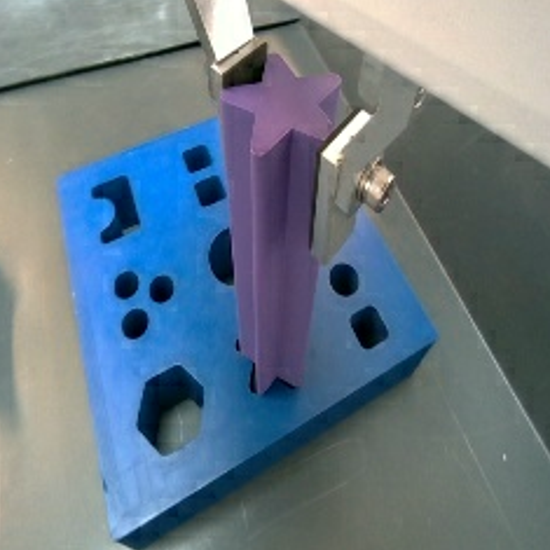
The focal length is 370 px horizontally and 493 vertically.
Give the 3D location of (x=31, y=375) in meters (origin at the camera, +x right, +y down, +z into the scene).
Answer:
(-0.191, 0.059, 0.279)

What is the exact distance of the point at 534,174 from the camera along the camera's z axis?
0.888 ft

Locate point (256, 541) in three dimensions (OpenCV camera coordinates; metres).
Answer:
(-0.012, 0.133, 0.241)

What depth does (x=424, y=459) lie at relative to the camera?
27.0cm

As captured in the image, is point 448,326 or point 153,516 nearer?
point 153,516

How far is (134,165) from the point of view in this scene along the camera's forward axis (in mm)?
314

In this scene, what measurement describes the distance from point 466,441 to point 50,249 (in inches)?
14.71

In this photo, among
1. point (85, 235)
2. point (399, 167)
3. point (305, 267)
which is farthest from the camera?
point (399, 167)

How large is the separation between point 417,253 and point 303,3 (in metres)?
0.289

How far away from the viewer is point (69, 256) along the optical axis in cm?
27.0

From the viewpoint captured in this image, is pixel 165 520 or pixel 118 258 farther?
pixel 118 258

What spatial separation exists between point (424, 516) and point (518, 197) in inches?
7.51

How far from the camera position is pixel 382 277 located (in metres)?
0.277

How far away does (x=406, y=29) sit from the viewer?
0.076 m

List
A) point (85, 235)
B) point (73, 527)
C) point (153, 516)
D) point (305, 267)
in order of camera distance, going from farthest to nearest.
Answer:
point (85, 235) > point (73, 527) > point (153, 516) > point (305, 267)

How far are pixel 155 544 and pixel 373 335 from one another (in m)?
0.187

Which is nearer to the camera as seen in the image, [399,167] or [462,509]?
[462,509]

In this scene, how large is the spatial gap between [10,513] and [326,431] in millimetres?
222

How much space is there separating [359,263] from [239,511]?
0.159 metres

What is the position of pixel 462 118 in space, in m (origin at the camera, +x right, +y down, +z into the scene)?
(0.161, -0.102, 0.317)

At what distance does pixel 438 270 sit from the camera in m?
0.344

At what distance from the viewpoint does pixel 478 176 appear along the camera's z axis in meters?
0.308

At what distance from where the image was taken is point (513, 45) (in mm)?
66
